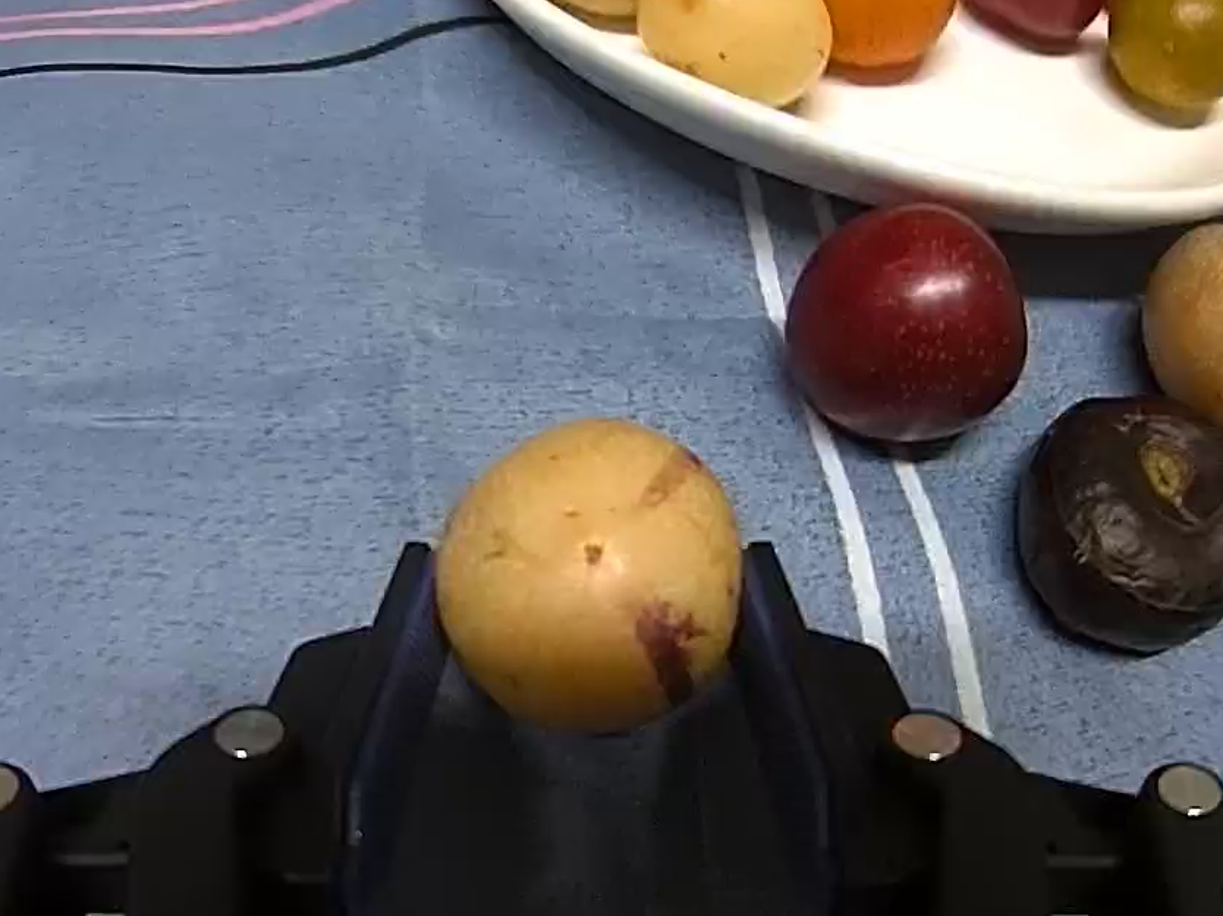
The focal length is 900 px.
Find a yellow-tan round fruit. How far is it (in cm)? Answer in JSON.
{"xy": [587, 573], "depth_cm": 9.9}
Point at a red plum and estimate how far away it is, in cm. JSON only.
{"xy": [905, 320], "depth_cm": 12.4}
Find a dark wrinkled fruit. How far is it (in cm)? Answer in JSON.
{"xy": [1147, 522], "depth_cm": 11.3}
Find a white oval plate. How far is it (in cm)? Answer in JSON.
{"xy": [1024, 145], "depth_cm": 18.2}
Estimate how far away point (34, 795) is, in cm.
6.5
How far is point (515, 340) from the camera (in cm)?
15.5
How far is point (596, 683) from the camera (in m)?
0.10
